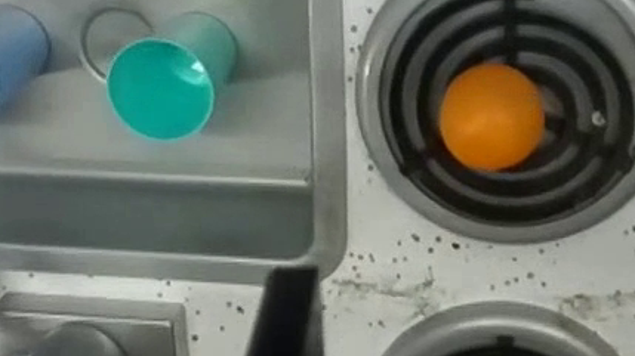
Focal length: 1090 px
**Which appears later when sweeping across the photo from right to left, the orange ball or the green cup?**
the green cup

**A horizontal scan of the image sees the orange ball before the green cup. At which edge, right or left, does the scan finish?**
left

